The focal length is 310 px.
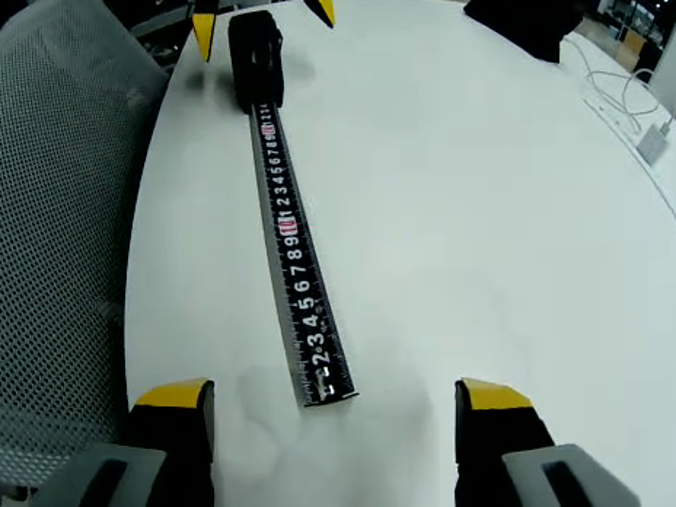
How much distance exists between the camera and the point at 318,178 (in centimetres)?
21.6

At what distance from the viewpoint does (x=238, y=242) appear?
7.46 inches

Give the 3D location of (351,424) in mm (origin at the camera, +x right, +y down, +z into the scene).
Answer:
(8, 86, 139)

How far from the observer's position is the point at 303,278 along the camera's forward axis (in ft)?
0.538

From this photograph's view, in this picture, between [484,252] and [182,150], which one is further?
[182,150]

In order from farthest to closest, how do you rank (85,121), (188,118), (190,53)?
(190,53) → (188,118) → (85,121)

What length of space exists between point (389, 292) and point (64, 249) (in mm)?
217

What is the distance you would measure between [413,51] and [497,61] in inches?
5.29

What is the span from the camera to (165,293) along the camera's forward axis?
170 millimetres

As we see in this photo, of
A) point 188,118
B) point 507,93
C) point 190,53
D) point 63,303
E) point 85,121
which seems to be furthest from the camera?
point 190,53

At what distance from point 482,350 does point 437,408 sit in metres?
0.042

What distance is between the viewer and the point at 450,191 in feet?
0.698

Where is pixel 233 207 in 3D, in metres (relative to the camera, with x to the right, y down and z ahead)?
(-0.071, -0.031, 0.203)

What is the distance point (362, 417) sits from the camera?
0.141 m

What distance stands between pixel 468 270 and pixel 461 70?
278 mm

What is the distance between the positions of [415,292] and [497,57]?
1.337 ft

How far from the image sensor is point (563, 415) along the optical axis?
5.23 inches

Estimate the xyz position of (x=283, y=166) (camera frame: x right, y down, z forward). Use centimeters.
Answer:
(-3.8, -6.0, 20.7)

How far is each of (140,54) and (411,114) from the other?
32.8 centimetres

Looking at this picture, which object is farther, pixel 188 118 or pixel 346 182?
pixel 188 118

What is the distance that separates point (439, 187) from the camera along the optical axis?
214 millimetres

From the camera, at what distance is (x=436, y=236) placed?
0.193m

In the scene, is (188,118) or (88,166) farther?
(188,118)
